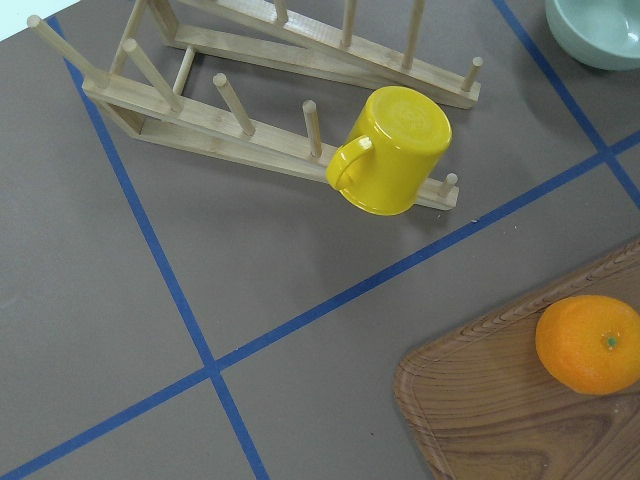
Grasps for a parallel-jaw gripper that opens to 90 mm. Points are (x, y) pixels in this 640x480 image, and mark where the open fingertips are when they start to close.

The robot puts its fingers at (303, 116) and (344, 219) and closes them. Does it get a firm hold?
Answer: No

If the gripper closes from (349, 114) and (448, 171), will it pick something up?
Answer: Yes

